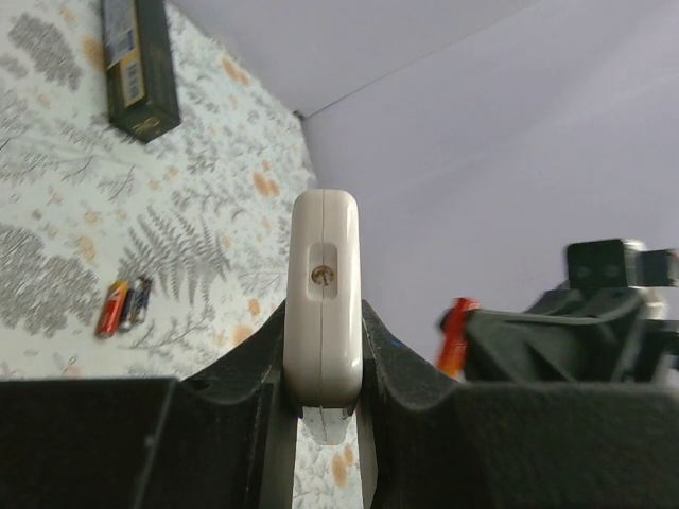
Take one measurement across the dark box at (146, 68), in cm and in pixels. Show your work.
Physical span ~ 5.9 cm
Endpoints: (107, 72), (172, 67)
Apparent span = sqrt((172 - 107)**2 + (72 - 67)**2) = 65 px
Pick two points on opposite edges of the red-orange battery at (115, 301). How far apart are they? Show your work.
Physical span ~ 4.4 cm
Endpoints: (104, 337), (122, 281)
Apparent span = sqrt((122 - 104)**2 + (337 - 281)**2) = 59 px
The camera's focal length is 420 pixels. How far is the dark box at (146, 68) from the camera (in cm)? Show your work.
Distance = focal length * physical span / apparent span = 420 * 5.9 / 65 = 38.1 cm
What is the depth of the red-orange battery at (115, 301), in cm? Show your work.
Distance = focal length * physical span / apparent span = 420 * 4.4 / 59 = 31.3 cm
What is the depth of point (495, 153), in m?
0.78
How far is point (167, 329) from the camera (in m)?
0.35
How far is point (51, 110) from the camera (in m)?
0.32
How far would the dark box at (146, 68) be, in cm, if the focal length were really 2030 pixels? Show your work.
Distance = focal length * physical span / apparent span = 2030 * 5.9 / 65 = 184.3 cm
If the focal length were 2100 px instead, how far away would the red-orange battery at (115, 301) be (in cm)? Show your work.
Distance = focal length * physical span / apparent span = 2100 * 4.4 / 59 = 156.6 cm
